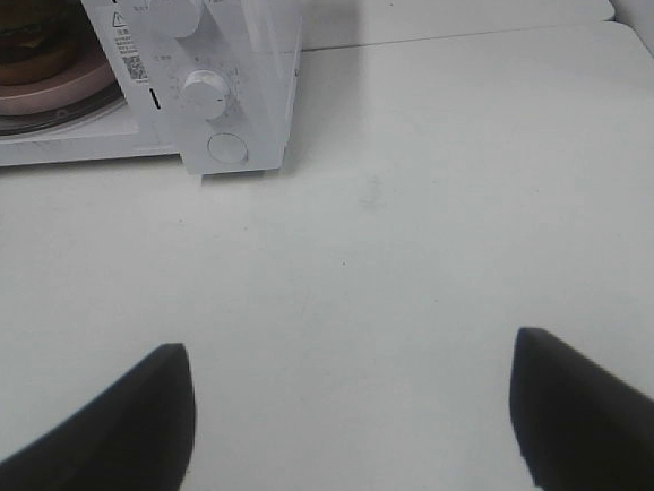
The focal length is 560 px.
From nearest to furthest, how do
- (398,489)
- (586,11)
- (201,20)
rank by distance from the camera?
(398,489)
(201,20)
(586,11)

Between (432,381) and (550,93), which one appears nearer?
(432,381)

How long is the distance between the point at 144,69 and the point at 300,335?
25.0cm

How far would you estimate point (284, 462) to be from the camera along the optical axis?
366 millimetres

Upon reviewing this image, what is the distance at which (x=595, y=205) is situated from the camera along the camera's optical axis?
1.590ft

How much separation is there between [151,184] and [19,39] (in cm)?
16.8

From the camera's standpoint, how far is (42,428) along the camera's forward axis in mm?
76

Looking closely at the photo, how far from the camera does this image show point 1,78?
20.89 inches

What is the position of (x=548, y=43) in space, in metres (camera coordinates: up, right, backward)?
(0.238, 0.261, -0.660)

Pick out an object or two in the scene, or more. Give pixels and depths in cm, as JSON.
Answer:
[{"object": "plate", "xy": [57, 89], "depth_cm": 52.8}, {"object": "burger", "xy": [23, 41], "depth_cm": 51.3}]

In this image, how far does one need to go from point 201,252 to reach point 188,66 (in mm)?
155

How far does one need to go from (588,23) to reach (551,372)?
69.6 cm

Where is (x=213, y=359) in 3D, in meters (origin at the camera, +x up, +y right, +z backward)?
(-0.083, -0.083, -0.421)

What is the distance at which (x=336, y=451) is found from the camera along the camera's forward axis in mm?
366

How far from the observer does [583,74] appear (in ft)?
2.012

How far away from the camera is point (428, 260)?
0.461m

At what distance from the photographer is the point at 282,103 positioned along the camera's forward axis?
546 mm

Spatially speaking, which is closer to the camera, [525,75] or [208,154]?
[208,154]
